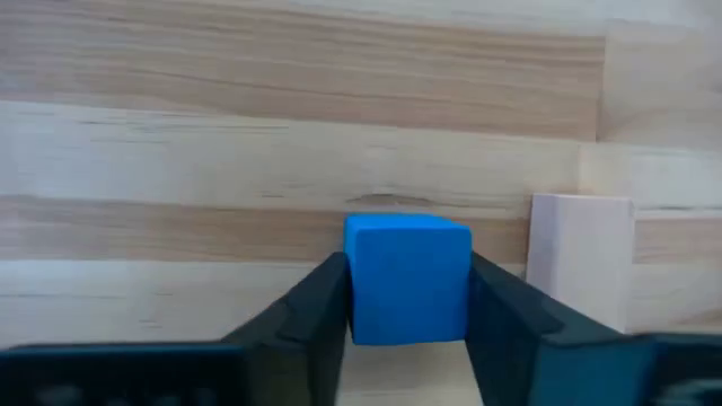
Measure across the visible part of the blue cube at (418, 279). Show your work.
Physical span ~ 2.9 cm
Edges: (351, 279), (467, 279)
Span in pixels = 467 - 351 = 116 px
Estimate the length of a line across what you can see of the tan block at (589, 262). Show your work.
Physical span ~ 3.6 cm
Edges: (528, 259), (630, 265)
Span in pixels = sqrt((630 - 528)**2 + (265 - 259)**2) = 102 px
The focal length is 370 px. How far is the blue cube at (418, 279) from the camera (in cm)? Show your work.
Depth = focal length * physical span / span in pixels = 370 * 2.9 / 116 = 9.2 cm
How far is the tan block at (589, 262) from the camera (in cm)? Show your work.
Depth = focal length * physical span / span in pixels = 370 * 3.6 / 102 = 13.1 cm
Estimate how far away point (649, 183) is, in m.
0.137
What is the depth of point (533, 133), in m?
0.128
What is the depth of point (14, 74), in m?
0.101
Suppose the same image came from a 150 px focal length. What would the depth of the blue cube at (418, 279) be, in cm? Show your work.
Depth = focal length * physical span / span in pixels = 150 * 2.9 / 116 = 3.8 cm
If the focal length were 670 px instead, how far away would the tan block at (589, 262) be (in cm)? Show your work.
Depth = focal length * physical span / span in pixels = 670 * 3.6 / 102 = 23.6 cm
